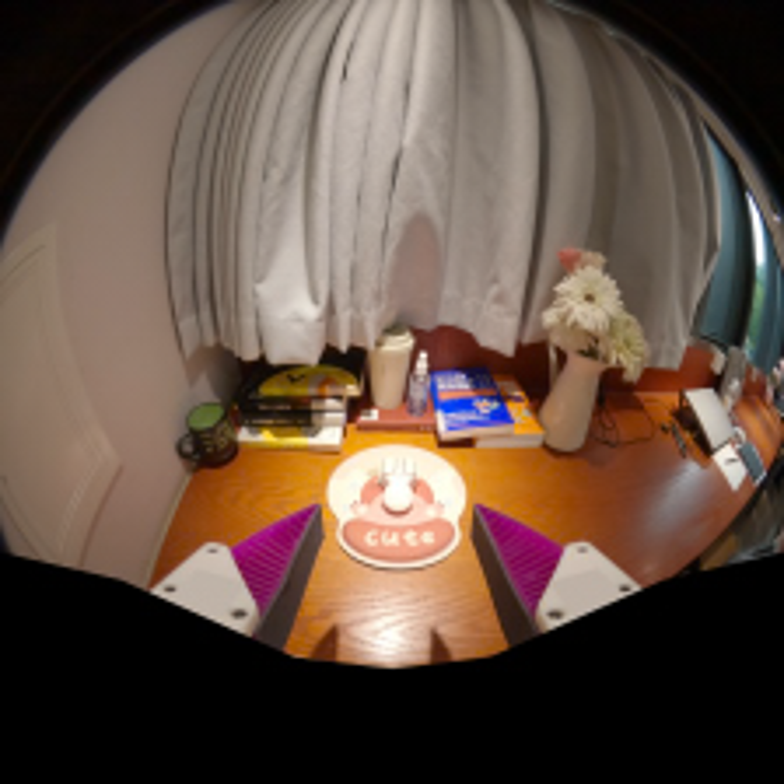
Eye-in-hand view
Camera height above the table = 42 cm.
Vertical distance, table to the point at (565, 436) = 4 cm.
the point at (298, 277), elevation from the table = 32 cm.
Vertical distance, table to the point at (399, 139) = 53 cm.
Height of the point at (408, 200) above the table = 43 cm.
